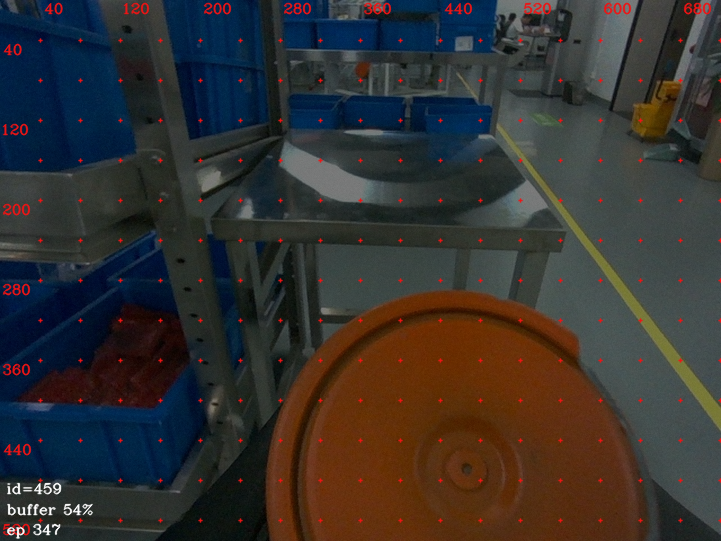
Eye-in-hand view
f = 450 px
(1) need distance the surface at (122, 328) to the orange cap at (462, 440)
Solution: Somewhere around 118.9 cm.
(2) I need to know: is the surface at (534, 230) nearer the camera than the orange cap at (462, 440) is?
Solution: no
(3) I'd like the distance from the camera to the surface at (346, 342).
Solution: 7.2 cm, roughly.
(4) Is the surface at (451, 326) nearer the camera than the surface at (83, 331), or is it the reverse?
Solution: It's the surface at (451, 326).
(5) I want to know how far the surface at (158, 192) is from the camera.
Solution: Maybe 59.6 cm.
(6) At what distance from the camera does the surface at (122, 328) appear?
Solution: It's 109.2 cm away.
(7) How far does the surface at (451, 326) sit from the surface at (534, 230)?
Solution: Roughly 67.1 cm.
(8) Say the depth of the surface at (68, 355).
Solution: Close to 97.1 cm.
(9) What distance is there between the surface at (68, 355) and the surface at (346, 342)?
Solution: I get 111.6 cm.
